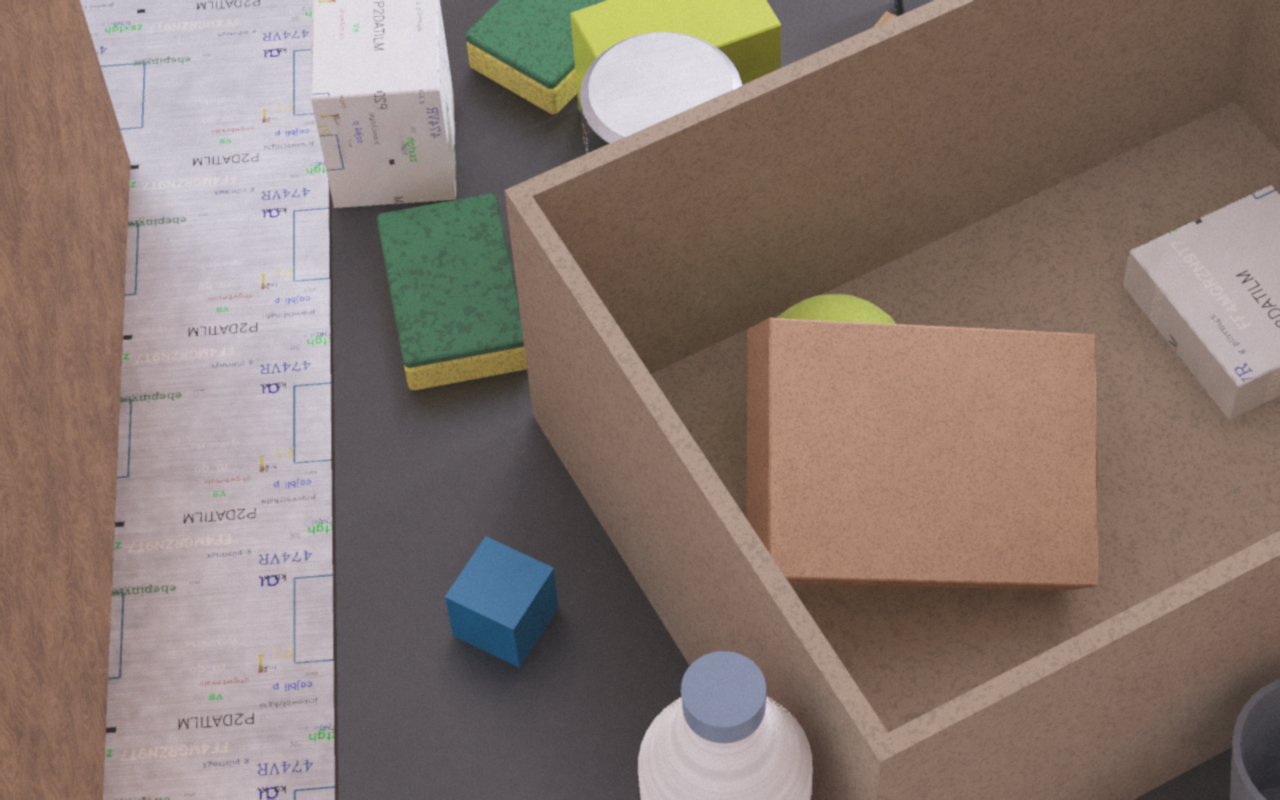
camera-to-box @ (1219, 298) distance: 1.22 m.
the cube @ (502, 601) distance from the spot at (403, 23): 0.30 m.
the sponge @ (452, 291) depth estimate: 1.25 m.
